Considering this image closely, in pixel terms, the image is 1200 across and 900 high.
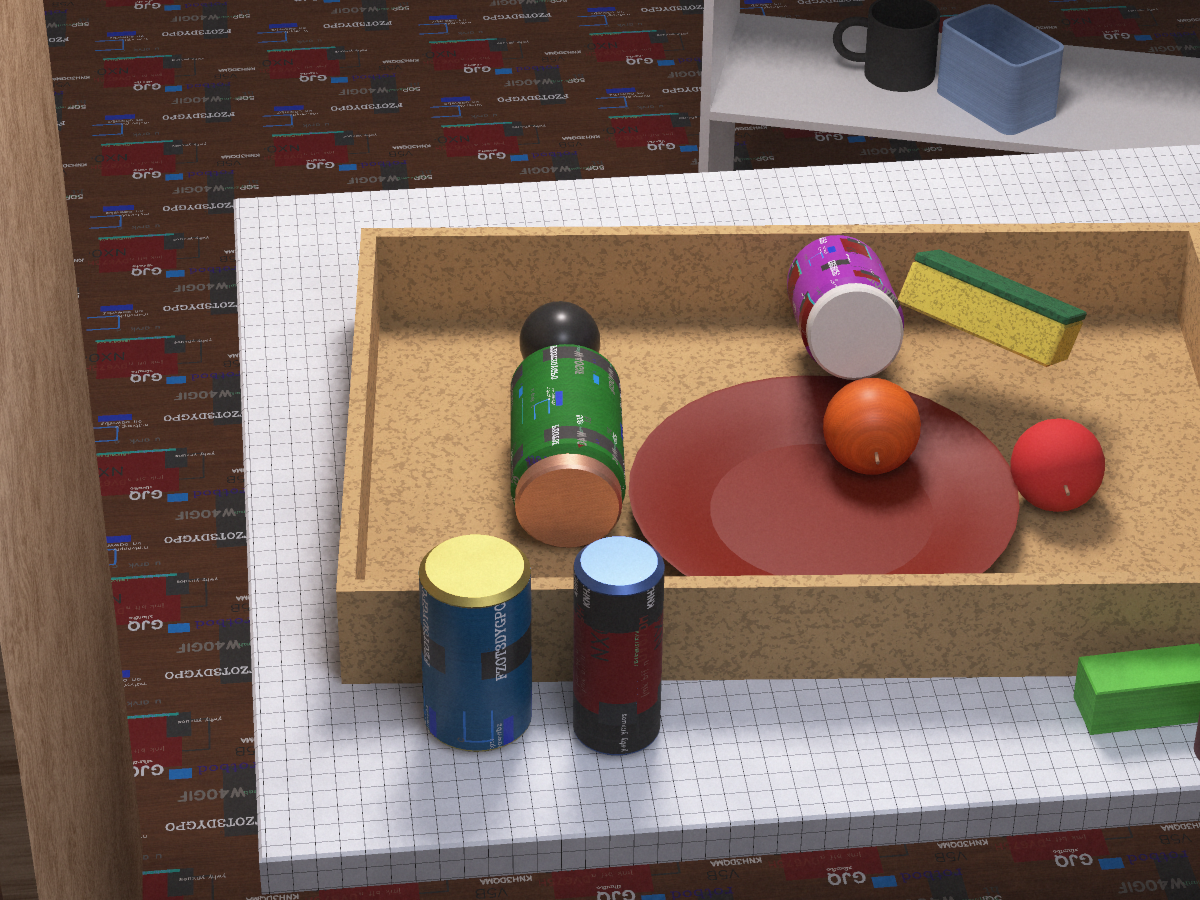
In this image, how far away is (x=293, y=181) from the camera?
361.3 cm

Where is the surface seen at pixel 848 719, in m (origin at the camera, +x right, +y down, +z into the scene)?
(0.152, 0.165, 1.844)

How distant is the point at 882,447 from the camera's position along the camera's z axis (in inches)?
78.35

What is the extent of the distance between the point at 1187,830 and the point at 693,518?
953 millimetres

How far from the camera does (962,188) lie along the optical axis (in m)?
2.325

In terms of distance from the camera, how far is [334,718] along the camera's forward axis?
1.841 meters

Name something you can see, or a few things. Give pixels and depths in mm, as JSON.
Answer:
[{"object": "can", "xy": [476, 642], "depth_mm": 1760}, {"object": "sponge", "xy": [991, 307], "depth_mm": 2009}]

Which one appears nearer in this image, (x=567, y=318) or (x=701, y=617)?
(x=701, y=617)

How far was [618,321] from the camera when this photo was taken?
2.174 metres

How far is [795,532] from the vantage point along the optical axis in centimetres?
197.7

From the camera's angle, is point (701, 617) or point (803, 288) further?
point (803, 288)

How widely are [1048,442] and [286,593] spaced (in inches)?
19.88

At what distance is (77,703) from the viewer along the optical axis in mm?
2096

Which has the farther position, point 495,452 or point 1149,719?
point 495,452

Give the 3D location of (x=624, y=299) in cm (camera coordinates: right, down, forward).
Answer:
(1.8, -10.8, 216.8)

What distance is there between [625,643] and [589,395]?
0.885 feet

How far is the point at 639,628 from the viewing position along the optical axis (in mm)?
1754

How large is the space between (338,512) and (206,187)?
1.666 m
